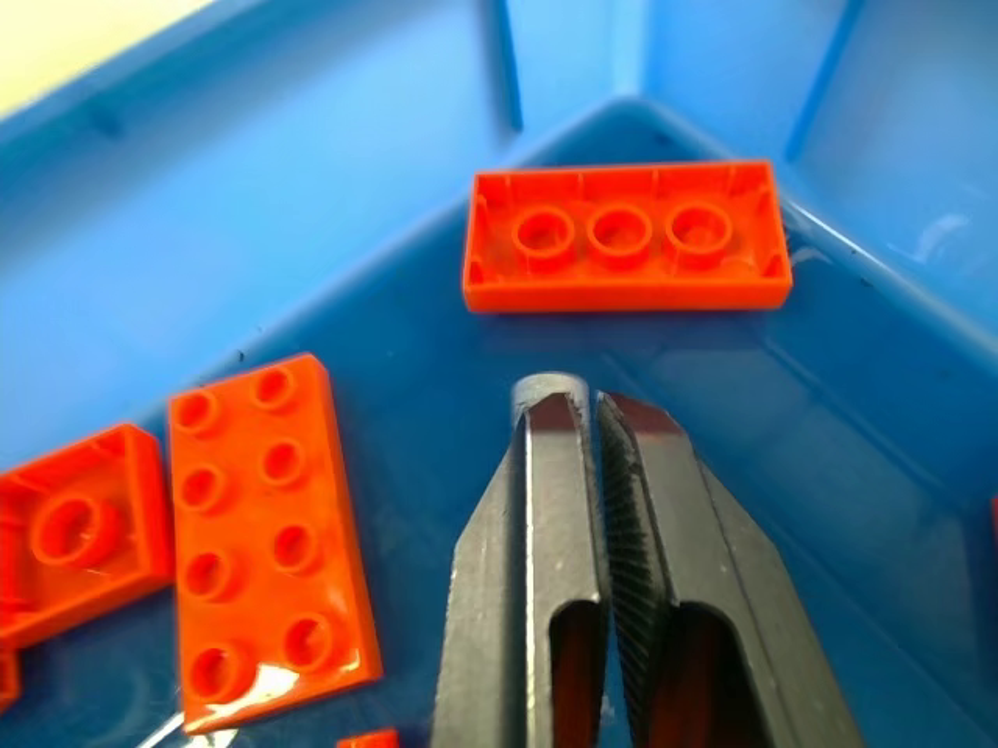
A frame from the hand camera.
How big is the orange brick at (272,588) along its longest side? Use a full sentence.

Taking its longest dimension, the orange brick at (272,588) measures about 2.4 inches.

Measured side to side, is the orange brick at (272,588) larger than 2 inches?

No

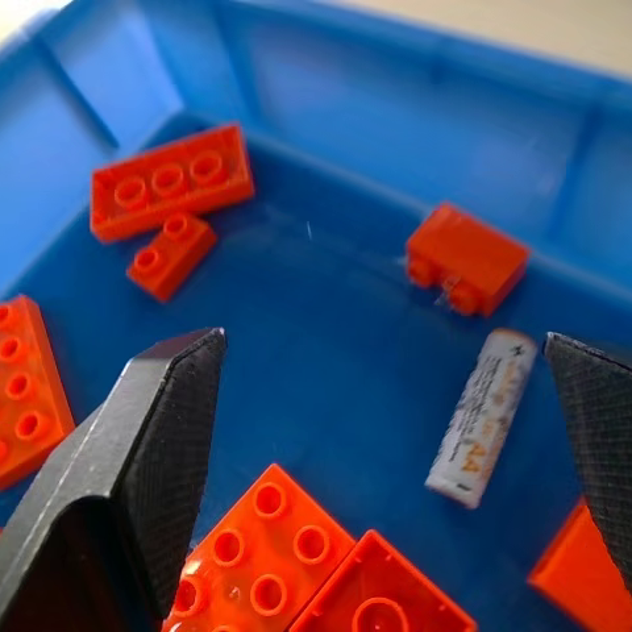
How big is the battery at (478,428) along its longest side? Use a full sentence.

Taking its longest dimension, the battery at (478,428) measures about 1.9 inches.

